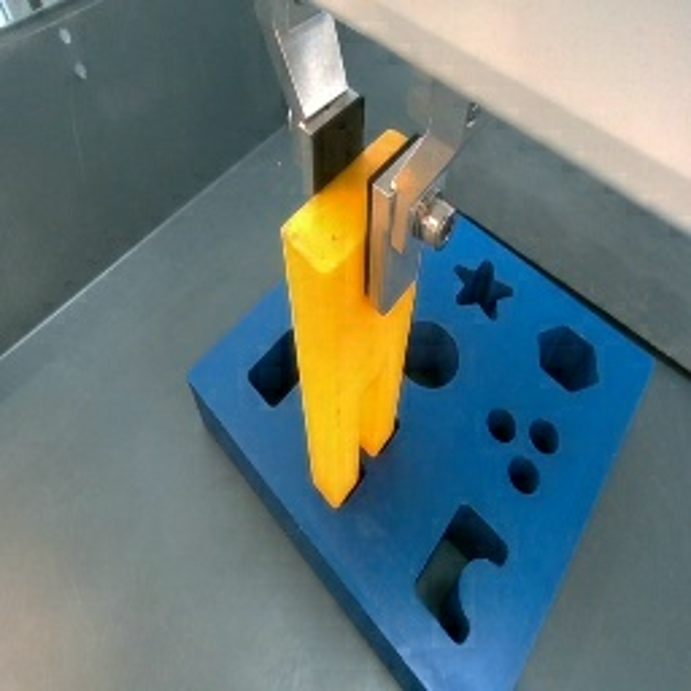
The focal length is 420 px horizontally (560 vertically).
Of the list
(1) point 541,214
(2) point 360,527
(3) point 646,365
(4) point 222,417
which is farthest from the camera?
(1) point 541,214

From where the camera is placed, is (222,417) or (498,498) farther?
(222,417)

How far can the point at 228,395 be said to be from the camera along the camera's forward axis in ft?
0.895

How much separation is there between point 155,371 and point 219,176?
18.9cm

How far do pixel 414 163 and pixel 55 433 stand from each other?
0.321 meters

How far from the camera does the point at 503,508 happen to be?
241 mm

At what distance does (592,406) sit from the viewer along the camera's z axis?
0.895 ft

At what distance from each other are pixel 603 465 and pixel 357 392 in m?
0.173

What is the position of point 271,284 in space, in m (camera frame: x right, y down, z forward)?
(-0.060, -0.041, 0.383)

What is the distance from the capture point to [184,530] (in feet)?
0.927

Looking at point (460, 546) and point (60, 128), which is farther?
point (60, 128)

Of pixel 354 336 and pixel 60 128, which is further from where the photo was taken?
pixel 60 128

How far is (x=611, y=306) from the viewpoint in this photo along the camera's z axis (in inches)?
14.33

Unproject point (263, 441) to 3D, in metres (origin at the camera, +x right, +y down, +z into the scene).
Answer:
(-0.046, 0.044, 0.259)

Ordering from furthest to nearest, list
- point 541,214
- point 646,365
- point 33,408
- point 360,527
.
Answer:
1. point 541,214
2. point 33,408
3. point 646,365
4. point 360,527

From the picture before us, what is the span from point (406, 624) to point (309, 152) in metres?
0.180

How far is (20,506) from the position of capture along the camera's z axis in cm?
28.8

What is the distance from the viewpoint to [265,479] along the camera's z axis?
0.814 feet

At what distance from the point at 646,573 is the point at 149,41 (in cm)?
48.7

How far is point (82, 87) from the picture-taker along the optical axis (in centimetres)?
33.5

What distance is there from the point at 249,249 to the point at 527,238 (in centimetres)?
26.3

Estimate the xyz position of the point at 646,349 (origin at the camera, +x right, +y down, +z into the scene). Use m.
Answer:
(0.263, 0.003, 0.356)

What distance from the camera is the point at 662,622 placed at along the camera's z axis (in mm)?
260
